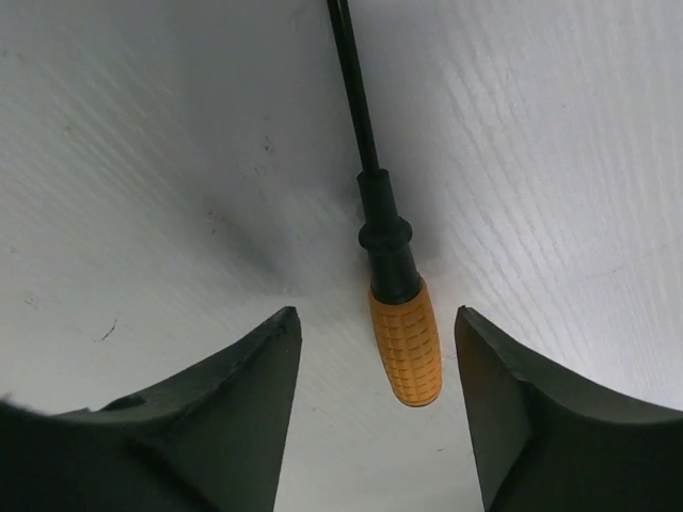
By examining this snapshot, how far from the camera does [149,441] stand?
0.055 m

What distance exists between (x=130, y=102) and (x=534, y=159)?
10.9 centimetres

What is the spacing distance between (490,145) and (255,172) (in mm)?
66

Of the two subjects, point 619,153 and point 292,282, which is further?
point 292,282

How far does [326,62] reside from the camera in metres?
0.112

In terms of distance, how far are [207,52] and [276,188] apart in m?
0.039

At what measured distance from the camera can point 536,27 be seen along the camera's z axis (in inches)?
4.23

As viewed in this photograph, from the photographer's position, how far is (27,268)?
0.150 meters

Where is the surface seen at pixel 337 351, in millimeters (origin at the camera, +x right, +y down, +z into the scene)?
(-1, 38, 185)

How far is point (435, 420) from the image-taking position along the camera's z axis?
0.744 ft

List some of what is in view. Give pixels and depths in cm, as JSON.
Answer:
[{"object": "screwdriver", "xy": [404, 339], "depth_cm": 15.2}]

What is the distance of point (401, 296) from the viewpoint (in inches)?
5.70

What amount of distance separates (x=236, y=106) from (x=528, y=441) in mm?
100

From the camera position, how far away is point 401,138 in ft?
0.413

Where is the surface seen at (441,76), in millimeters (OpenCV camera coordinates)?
(25, -45, 115)

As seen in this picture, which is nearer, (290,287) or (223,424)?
(223,424)

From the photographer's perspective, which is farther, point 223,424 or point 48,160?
point 48,160

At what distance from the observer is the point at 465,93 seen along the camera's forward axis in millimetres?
118
